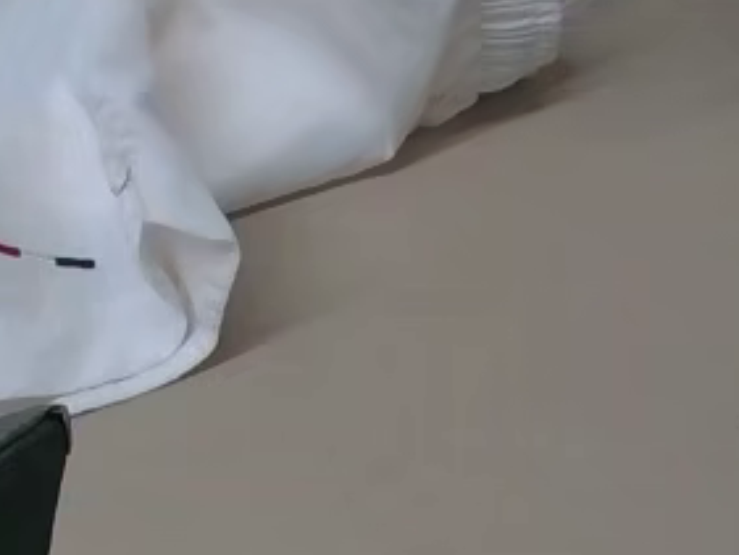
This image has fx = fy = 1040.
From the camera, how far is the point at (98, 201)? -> 0.337 m.
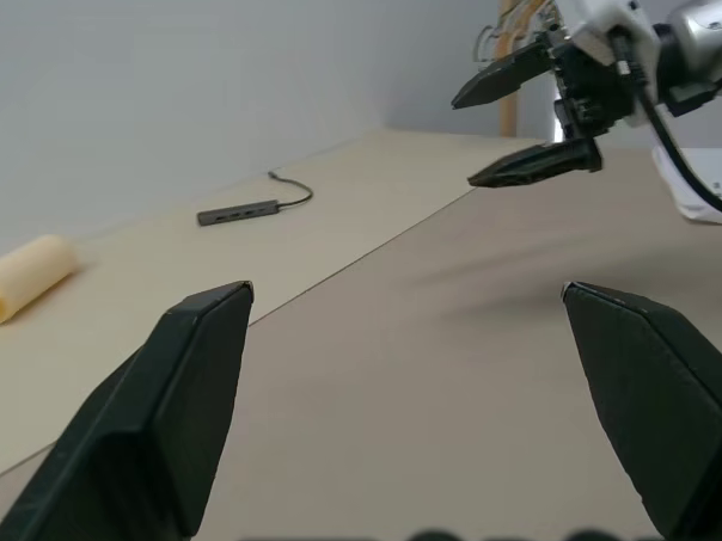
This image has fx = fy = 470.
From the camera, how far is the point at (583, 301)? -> 0.095 m.
